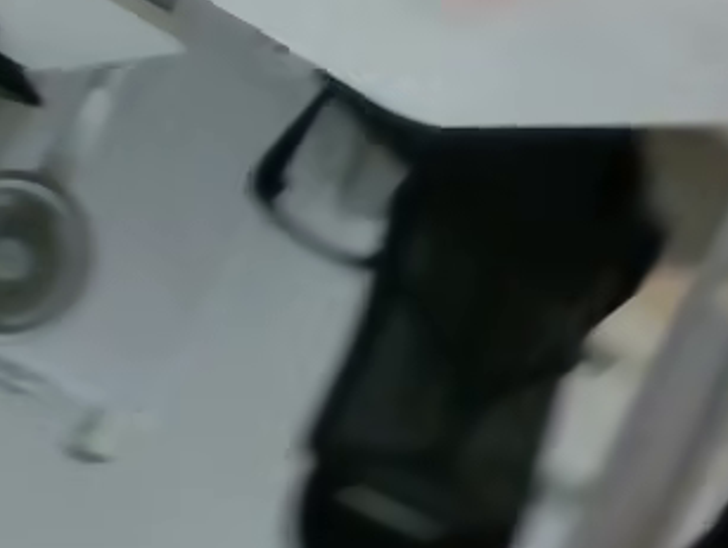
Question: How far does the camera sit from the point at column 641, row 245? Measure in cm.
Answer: The point at column 641, row 245 sits about 221.3 cm away.

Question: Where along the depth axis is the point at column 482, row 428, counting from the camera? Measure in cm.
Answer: Approximately 233.0 cm.

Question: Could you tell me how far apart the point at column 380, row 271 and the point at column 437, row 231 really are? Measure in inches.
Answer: roughly 4.8 in

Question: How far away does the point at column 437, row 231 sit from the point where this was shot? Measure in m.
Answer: Approximately 2.208 m.

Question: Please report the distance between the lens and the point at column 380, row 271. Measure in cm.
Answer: Its depth is about 227.1 cm.

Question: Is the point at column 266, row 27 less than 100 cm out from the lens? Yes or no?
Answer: Yes.

